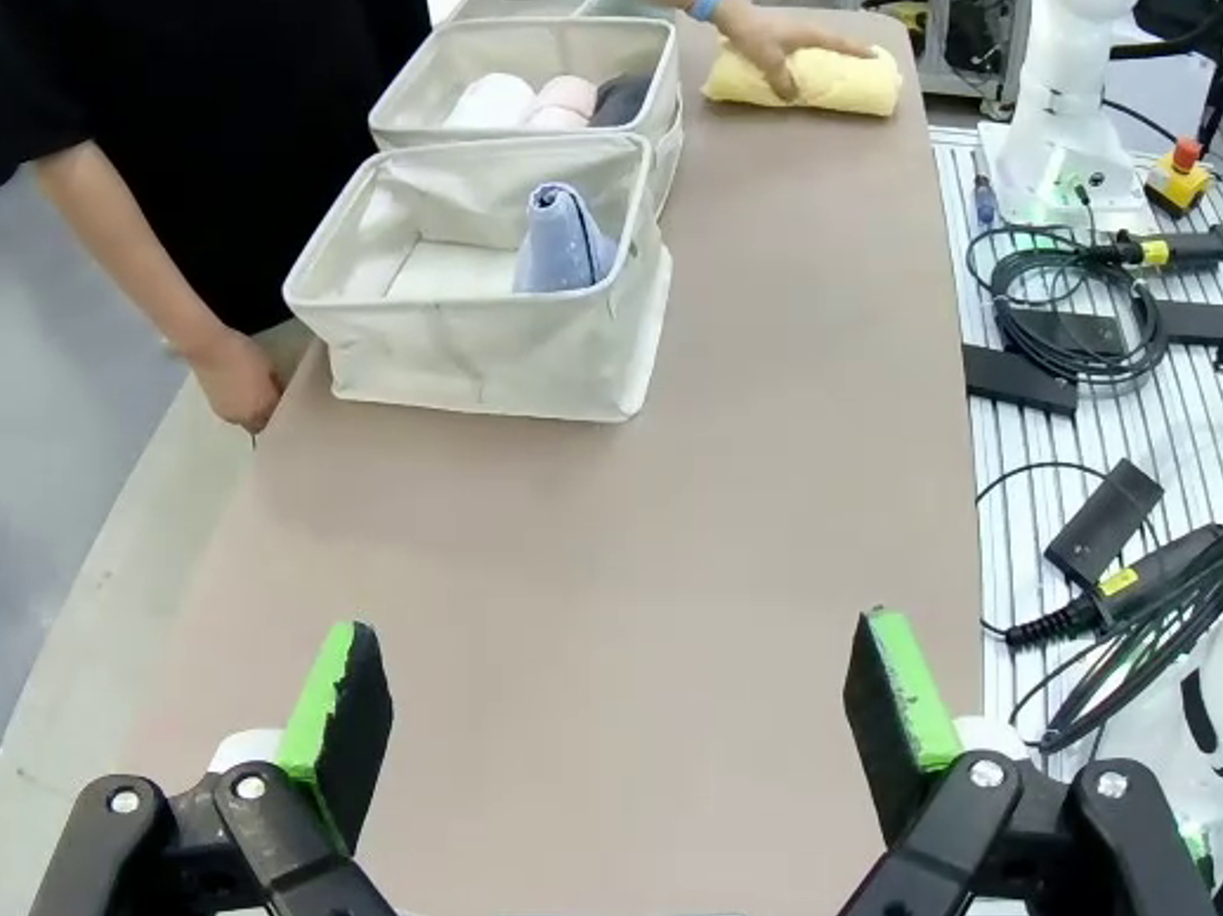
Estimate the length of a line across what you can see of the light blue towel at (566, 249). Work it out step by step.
Physical size: about 7.4 cm
Edge pixels: (566, 185), (566, 289)
Apparent size = 289 - 185 = 104 px
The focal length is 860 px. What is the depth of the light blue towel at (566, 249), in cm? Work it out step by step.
Distance = focal length * physical size / apparent size = 860 * 7.4 / 104 = 61.2 cm
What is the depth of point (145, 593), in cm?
166.3
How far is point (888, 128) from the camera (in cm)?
91.7
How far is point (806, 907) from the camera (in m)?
0.438
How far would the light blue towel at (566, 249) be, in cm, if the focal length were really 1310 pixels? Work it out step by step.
Distance = focal length * physical size / apparent size = 1310 * 7.4 / 104 = 93.2 cm
